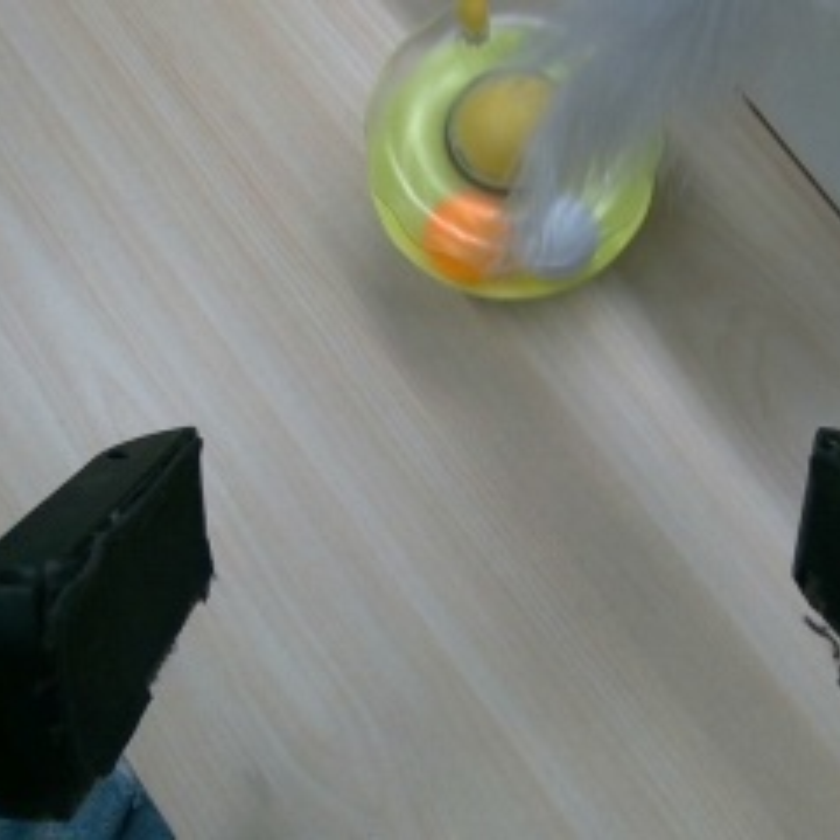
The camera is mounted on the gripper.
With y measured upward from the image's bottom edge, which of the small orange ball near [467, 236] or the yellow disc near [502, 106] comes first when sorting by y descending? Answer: the yellow disc
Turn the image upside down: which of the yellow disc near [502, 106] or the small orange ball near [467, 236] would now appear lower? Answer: the yellow disc
